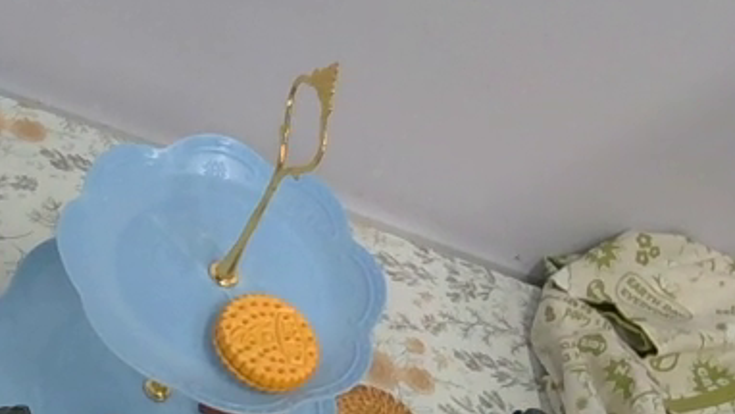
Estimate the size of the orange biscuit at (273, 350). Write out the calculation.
Physical size ≈ 4.8 cm
Endpoints: (228, 305), (305, 382)
Size in the image = √((305 − 228)² + (382 − 305)²) = 109 px
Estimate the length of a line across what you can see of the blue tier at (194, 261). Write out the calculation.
Physical size ≈ 15.0 cm
Endpoints: (69, 203), (370, 342)
Size in the image = √((370 − 69)² + (342 − 203)²) = 332 px
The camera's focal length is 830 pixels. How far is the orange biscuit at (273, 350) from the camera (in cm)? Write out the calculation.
Depth = focal length × physical size ÷ size in the image = 830 × 4.8 ÷ 109 = 36.6 cm
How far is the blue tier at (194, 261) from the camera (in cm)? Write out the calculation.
Depth = focal length × physical size ÷ size in the image = 830 × 15.0 ÷ 332 = 37.5 cm
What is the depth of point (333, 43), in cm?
70.3
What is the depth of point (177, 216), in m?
0.394
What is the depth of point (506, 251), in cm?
88.6
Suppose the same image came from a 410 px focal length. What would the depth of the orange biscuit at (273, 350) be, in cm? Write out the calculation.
Depth = focal length × physical size ÷ size in the image = 410 × 4.8 ÷ 109 = 18.1 cm
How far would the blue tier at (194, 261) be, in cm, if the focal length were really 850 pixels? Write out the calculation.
Depth = focal length × physical size ÷ size in the image = 850 × 15.0 ÷ 332 = 38.4 cm
